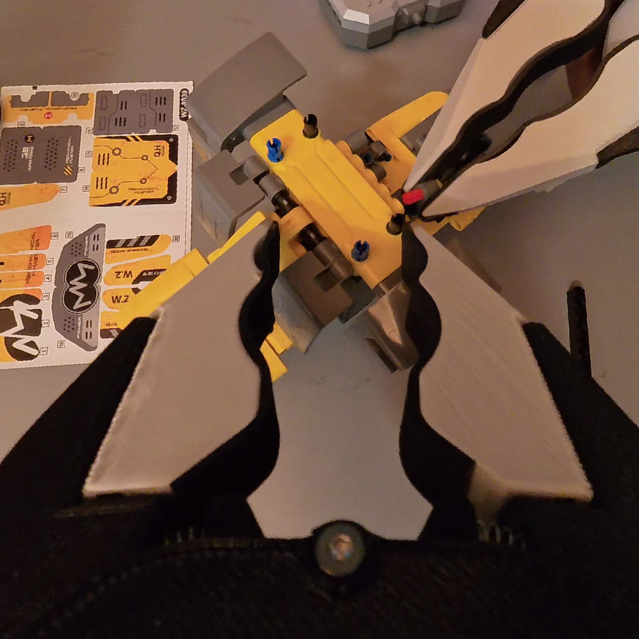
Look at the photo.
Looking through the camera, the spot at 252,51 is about 15 centimetres away.
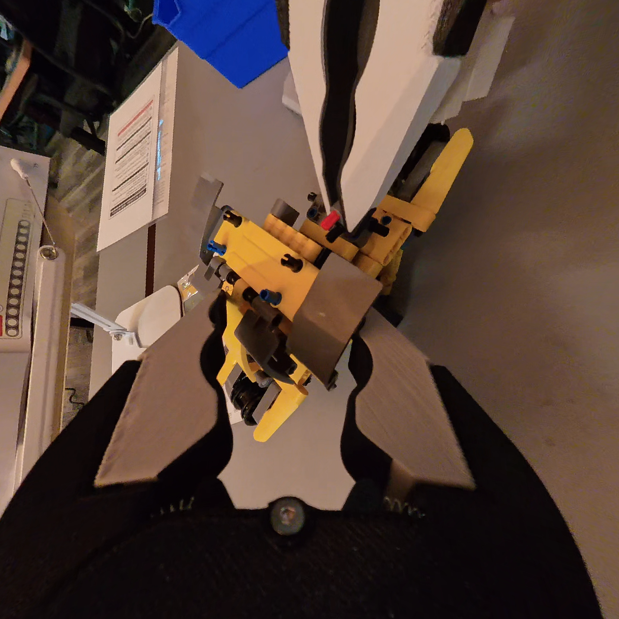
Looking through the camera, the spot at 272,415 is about 16 centimetres away.
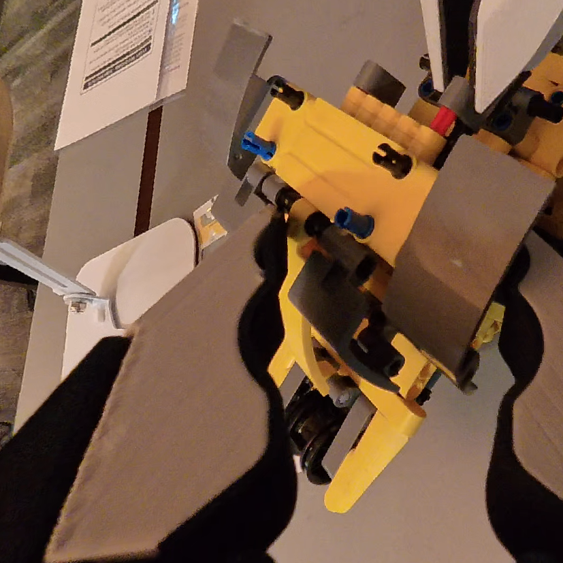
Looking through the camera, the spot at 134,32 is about 54 centimetres away.
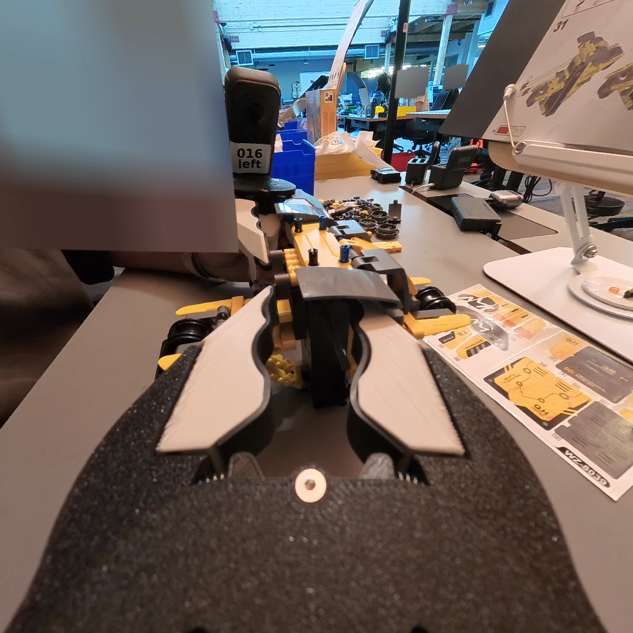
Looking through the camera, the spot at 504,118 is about 29 centimetres away.
